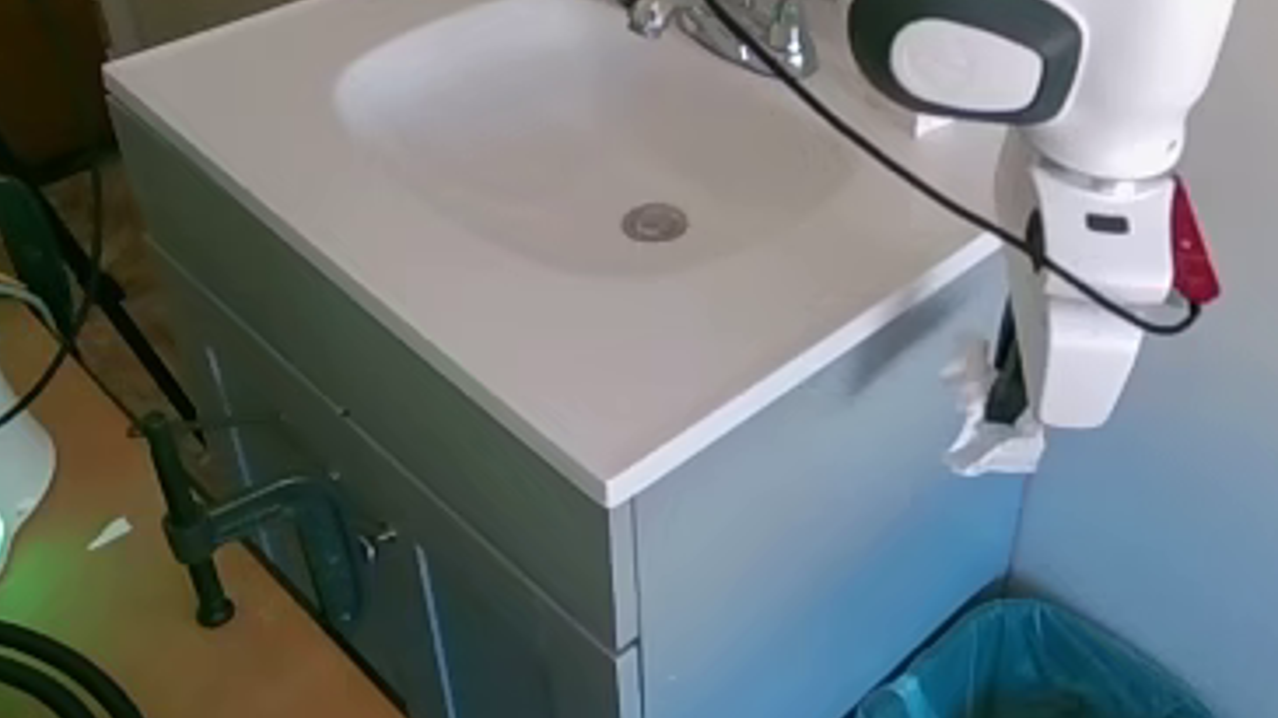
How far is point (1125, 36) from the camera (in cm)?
61.2
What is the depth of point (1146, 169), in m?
0.66
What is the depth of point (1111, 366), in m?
0.66
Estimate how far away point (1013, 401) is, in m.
0.80
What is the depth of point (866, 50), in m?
0.63
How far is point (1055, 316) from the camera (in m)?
0.66
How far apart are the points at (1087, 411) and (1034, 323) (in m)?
0.05
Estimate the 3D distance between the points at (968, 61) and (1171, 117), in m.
0.11
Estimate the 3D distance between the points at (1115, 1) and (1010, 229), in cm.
20.7
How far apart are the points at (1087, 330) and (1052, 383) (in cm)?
3.3
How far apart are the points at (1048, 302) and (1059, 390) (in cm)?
4.7
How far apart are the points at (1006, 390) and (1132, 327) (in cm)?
15.0
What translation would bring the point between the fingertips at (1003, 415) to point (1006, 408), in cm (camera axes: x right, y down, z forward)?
-0.1, -0.7, -1.8
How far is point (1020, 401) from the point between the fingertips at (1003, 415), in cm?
2.8
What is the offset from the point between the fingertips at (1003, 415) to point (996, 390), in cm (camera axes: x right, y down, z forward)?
-0.7, -1.7, -2.1
